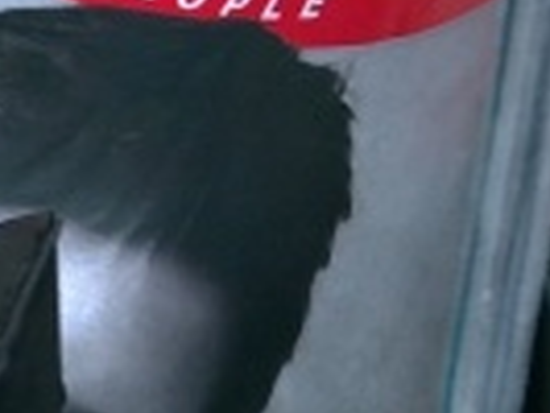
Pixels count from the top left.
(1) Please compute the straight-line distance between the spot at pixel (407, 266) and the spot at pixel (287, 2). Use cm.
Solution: roughly 6.1 cm
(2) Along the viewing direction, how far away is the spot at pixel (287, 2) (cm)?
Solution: roughly 16.7 cm
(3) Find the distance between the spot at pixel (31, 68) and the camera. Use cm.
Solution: roughly 16.0 cm
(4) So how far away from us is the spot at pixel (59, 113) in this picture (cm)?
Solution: roughly 15.4 cm
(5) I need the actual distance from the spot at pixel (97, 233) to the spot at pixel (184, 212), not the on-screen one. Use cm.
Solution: roughly 1.4 cm
